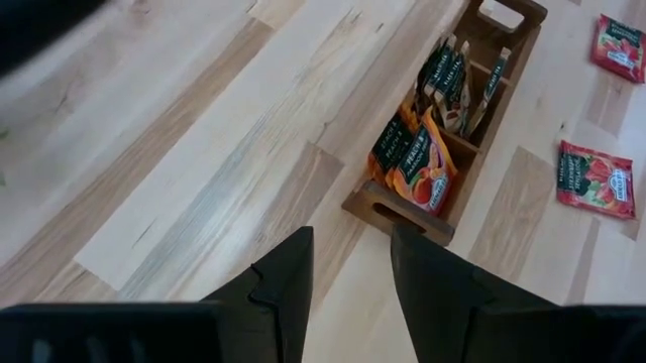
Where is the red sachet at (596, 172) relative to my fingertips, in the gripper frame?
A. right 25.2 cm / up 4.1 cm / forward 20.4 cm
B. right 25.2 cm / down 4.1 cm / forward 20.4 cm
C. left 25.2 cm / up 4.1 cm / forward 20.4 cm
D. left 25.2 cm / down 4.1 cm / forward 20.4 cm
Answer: B. right 25.2 cm / down 4.1 cm / forward 20.4 cm
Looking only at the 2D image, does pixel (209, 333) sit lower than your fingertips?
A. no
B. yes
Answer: B. yes
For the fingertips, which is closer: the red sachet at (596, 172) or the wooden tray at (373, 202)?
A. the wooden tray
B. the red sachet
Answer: A. the wooden tray
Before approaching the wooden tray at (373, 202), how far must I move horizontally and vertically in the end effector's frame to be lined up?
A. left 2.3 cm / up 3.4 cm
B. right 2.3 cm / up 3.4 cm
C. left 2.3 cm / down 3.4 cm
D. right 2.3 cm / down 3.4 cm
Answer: D. right 2.3 cm / down 3.4 cm
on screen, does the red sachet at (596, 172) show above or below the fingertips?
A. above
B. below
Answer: A. above
